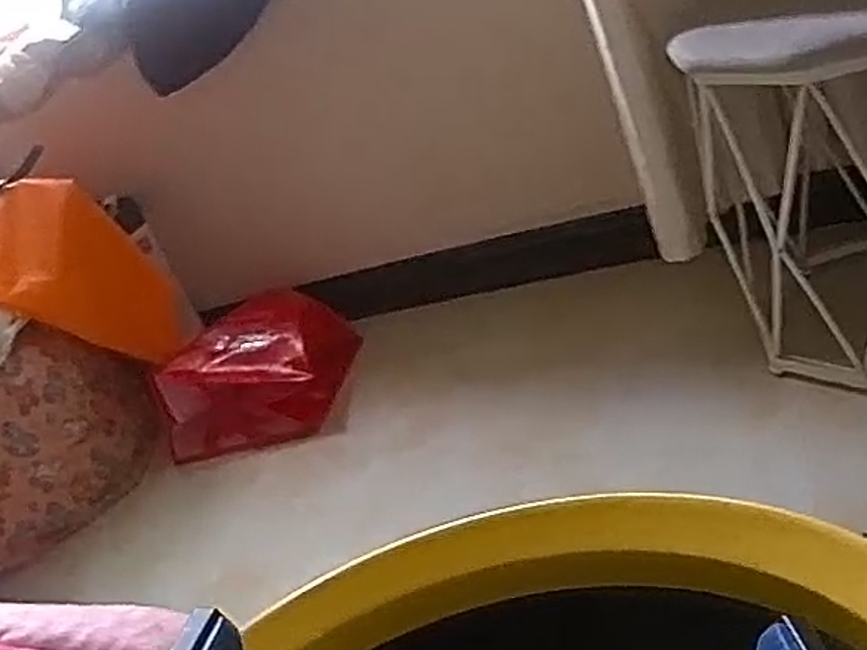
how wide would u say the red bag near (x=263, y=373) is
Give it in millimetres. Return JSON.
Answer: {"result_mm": 367}
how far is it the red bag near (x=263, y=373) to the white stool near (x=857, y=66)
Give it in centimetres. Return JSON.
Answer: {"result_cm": 101.9}
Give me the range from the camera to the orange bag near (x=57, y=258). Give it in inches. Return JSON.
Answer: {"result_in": 54.2}
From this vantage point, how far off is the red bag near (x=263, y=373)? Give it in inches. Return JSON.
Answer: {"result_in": 56.9}
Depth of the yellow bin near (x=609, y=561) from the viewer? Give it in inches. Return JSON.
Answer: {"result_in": 10.1}
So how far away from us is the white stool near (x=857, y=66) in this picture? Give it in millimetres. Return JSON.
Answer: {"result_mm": 786}
